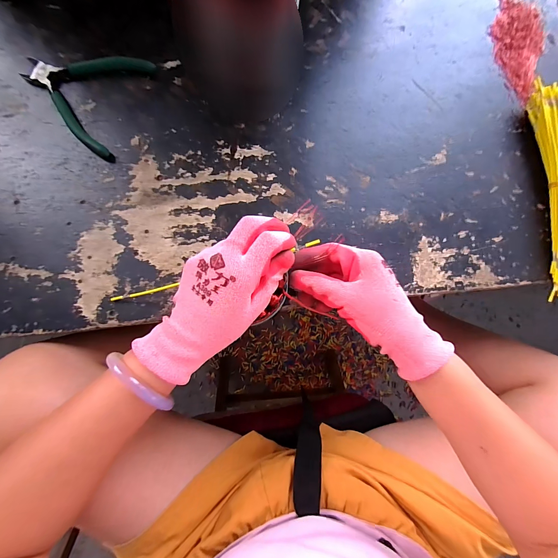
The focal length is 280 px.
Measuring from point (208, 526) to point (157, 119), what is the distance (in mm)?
480

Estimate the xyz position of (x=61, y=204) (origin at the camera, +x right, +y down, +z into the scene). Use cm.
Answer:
(-24.7, -8.5, 32.3)

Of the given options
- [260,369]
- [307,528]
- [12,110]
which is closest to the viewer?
[307,528]

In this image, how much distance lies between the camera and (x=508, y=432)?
0.752 ft

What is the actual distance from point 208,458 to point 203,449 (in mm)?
13

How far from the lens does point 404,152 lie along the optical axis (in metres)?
0.35

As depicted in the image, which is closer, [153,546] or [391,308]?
[391,308]

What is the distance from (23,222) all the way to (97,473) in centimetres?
27.2

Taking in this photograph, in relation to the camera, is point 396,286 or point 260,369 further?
point 260,369

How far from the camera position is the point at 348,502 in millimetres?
317

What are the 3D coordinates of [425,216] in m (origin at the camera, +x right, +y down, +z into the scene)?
(0.173, -0.073, 0.336)

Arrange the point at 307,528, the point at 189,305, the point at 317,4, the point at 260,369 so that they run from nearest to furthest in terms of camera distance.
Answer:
the point at 189,305 → the point at 307,528 → the point at 317,4 → the point at 260,369

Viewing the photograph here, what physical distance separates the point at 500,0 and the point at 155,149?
0.49 meters

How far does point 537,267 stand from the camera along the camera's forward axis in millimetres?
332

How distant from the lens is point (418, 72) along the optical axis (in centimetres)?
36.1

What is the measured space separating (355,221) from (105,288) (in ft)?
0.94

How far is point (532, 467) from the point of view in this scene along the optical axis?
22.3 centimetres

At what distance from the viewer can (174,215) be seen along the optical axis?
326 mm

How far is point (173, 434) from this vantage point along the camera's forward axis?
13.90 inches

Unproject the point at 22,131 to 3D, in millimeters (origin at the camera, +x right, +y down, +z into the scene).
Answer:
(-302, -173, 334)

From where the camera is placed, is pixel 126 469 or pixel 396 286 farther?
pixel 126 469

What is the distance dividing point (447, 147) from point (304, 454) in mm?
416

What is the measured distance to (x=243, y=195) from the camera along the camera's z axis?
1.097 ft
